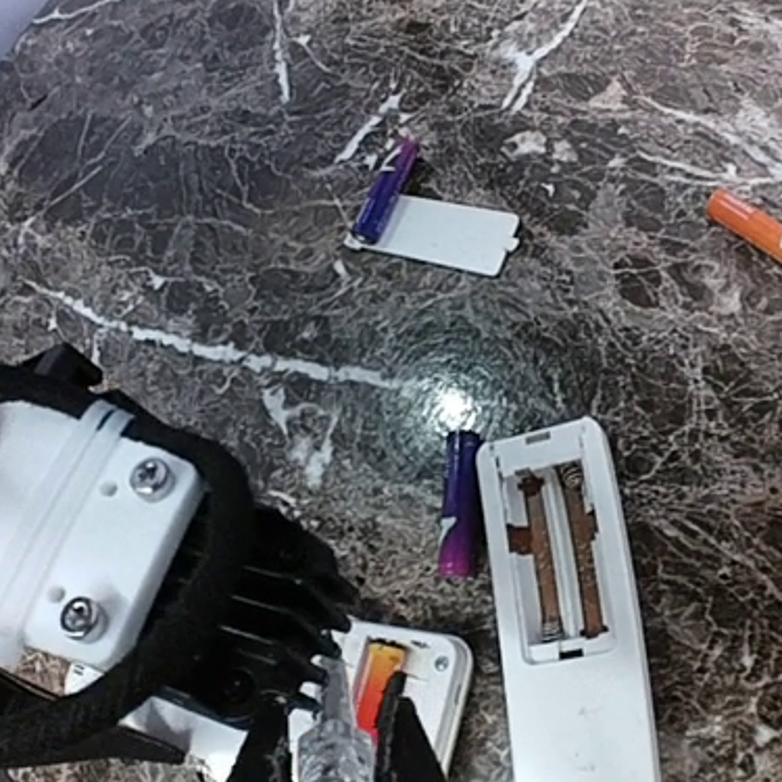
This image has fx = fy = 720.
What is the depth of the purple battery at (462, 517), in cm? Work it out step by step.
True size ≈ 4.1 cm
Opposite edges: (459, 575), (468, 432)
Size in the image = √((468 - 459)² + (575 - 432)²) = 143 px
Depth = focal length × true size / size in the image = 720 × 4.1 / 143 = 20.6 cm
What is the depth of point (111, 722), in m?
0.08
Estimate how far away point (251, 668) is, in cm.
9.7
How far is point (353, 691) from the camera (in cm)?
18.9
